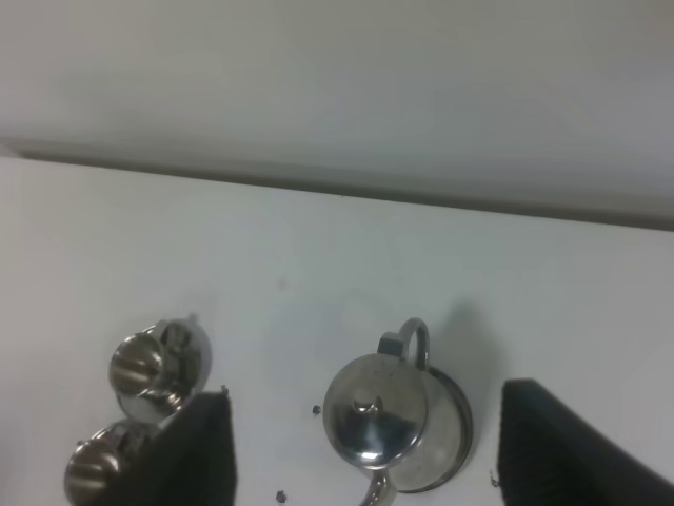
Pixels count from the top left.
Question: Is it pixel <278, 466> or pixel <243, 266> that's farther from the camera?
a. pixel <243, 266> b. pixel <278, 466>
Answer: a

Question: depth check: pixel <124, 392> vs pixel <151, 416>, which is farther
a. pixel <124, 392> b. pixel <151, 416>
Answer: a

